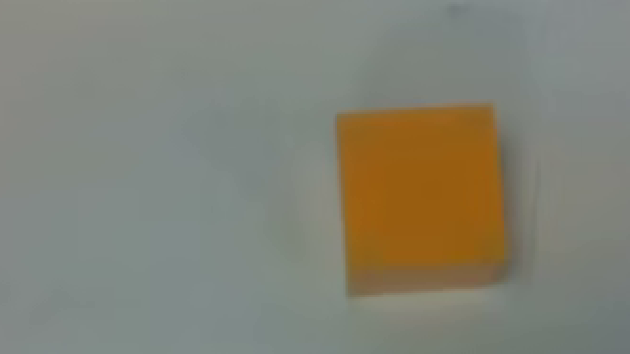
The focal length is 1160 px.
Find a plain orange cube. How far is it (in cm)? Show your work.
Location: (425, 227)
Endpoints: (417, 109), (429, 289)
Size in pixels = sqrt((429 - 417)**2 + (289 - 109)**2) = 180 px
True size ~ 4.9 cm
Distance from the camera = focal length * true size / size in pixels = 1160 * 4.9 / 180 = 31.6 cm
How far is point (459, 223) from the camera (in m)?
0.291
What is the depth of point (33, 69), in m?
0.338
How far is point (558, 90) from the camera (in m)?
0.336
